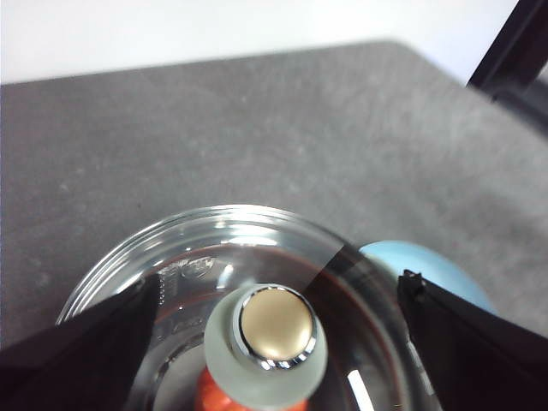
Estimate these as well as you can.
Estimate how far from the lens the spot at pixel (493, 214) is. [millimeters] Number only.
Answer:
628
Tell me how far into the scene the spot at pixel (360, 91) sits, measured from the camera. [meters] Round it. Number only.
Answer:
0.80
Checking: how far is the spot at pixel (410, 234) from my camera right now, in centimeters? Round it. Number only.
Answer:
56
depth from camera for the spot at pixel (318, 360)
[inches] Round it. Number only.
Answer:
9
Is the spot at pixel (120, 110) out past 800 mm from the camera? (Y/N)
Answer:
N
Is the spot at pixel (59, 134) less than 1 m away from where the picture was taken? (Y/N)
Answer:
Y
